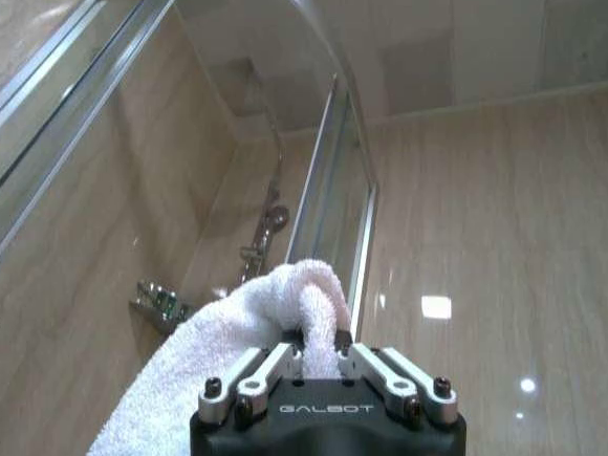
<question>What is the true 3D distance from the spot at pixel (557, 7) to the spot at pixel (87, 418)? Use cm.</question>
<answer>192.0</answer>
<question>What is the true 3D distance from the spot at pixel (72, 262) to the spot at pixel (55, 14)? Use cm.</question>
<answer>60.7</answer>
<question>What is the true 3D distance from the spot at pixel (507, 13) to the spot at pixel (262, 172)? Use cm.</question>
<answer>111.4</answer>
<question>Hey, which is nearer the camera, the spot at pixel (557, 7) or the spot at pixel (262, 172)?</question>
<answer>spot at pixel (557, 7)</answer>
